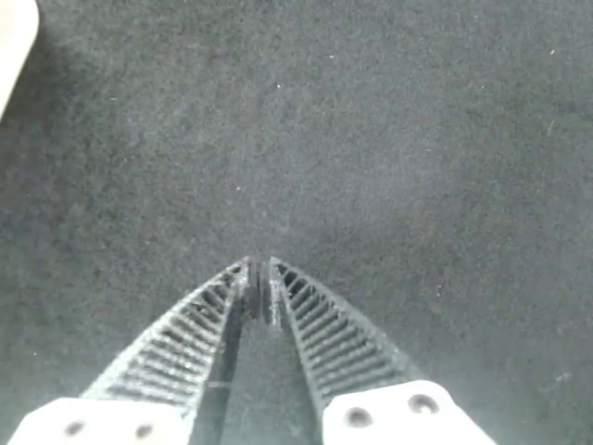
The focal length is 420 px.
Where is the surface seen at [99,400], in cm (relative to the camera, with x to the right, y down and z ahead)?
(-3.6, 3.5, 8.0)

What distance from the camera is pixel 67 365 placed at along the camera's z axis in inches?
5.89

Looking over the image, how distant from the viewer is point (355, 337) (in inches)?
3.81

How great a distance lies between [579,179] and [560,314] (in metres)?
0.06

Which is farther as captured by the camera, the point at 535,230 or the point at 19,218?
the point at 535,230

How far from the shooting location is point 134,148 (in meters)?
0.15

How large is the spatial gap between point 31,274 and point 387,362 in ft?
0.41

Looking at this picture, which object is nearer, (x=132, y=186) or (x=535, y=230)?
(x=132, y=186)

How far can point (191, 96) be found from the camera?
0.16 meters

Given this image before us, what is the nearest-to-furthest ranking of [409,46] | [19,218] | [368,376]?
[368,376] < [19,218] < [409,46]

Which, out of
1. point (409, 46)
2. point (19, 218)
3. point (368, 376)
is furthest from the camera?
point (409, 46)

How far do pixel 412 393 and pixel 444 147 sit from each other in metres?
0.12

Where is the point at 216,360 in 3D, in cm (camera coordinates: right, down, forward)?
(-1.7, 3.2, 9.4)

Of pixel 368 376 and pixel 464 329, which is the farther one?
pixel 464 329

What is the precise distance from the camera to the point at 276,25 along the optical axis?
0.533 ft

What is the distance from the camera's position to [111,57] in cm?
15.3

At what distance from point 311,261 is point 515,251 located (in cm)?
8.9

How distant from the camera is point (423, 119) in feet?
0.57

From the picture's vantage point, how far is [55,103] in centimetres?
14.9

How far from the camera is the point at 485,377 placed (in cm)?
17.6

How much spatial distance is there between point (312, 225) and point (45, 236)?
0.315ft

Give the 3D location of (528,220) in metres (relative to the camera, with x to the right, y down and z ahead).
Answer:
(0.102, 0.002, 0.181)

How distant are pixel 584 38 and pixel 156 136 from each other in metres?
0.19
